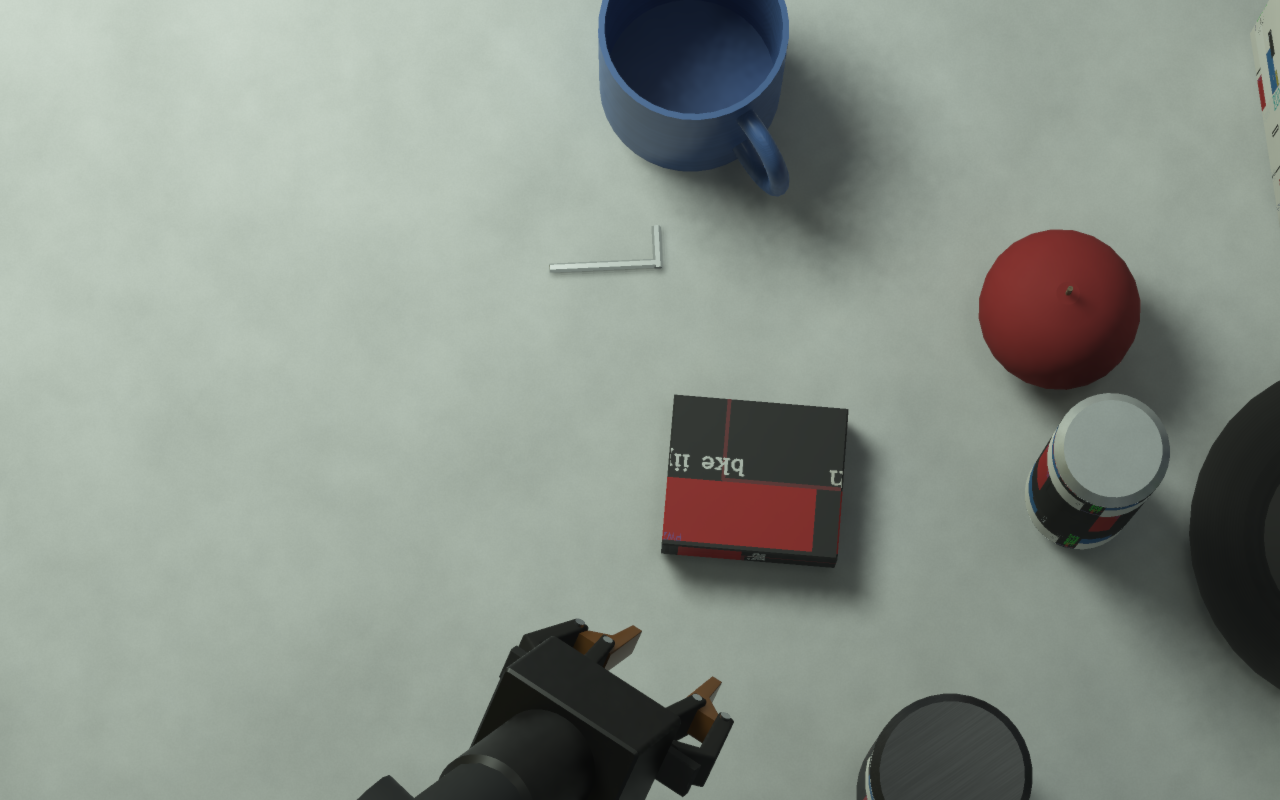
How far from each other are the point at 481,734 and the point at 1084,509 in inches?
12.44

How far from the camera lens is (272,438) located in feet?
5.99

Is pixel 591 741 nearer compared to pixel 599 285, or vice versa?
pixel 591 741

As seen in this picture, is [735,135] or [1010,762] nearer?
[1010,762]

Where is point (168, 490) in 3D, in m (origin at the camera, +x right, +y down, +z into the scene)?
(-0.231, 0.044, 1.822)

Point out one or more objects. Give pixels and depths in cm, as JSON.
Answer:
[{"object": "box", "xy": [755, 481], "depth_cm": 179.4}, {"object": "hex key", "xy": [617, 263], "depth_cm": 184.0}]

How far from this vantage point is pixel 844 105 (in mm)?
1860

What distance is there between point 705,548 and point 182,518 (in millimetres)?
257

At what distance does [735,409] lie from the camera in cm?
180.1

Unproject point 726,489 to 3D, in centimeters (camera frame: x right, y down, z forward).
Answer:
(4.2, 4.3, 179.4)

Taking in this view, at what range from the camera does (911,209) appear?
1.85 m

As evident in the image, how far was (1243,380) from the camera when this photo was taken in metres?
1.83

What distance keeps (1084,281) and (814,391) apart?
0.15 meters

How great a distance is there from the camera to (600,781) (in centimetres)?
155.5

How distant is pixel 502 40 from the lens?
6.122 feet

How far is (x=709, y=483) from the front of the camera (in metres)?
1.79

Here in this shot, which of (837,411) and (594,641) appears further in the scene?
(837,411)

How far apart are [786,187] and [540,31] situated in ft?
0.54
